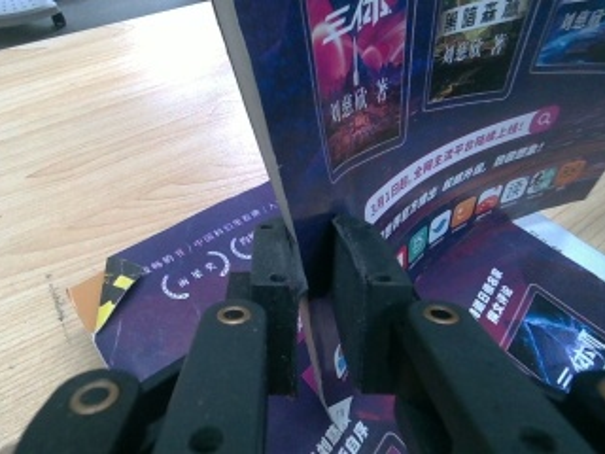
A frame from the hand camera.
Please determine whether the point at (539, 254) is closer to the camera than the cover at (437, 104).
no
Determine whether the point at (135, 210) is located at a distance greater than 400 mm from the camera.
no
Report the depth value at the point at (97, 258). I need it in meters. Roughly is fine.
0.20
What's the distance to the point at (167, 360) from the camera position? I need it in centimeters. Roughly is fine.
14
